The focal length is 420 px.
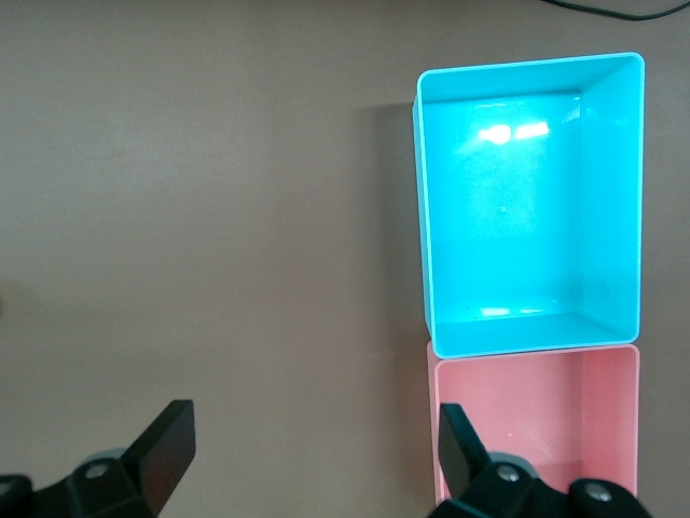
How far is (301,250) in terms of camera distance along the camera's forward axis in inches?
22.27

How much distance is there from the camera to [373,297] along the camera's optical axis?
1.884ft

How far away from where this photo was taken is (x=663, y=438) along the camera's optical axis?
60.2 cm

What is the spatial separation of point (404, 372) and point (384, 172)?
280 millimetres

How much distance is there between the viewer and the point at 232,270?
0.570m

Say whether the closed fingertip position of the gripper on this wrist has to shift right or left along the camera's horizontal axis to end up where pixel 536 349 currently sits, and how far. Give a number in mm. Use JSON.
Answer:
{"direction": "right", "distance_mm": 232}

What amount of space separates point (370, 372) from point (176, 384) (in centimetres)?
27.8

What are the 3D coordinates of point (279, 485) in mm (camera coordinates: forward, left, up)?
(617, 101, -334)

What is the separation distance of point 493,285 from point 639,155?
0.745 ft

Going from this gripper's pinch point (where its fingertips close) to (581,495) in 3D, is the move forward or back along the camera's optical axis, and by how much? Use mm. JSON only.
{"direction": "back", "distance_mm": 68}

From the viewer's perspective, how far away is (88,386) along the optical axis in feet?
1.952

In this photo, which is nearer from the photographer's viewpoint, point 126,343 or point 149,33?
point 149,33

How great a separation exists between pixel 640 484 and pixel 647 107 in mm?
536

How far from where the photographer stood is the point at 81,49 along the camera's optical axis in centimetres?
52.9

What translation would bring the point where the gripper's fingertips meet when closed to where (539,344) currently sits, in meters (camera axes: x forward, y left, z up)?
(0.331, -0.239, -0.040)

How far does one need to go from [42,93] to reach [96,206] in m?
0.157

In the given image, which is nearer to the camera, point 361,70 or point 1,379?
point 361,70

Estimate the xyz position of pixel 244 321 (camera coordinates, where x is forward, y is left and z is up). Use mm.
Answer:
(580, 144, -84)

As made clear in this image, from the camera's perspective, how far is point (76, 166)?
551 mm

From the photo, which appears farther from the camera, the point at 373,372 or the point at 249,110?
the point at 373,372

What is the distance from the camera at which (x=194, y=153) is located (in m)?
0.548

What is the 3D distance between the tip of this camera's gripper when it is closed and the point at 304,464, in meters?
0.511

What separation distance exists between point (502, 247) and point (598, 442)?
0.299 meters

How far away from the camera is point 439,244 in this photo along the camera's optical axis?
0.569m

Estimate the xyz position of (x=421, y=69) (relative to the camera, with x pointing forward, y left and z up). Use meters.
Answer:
(0.531, -0.094, 0.244)
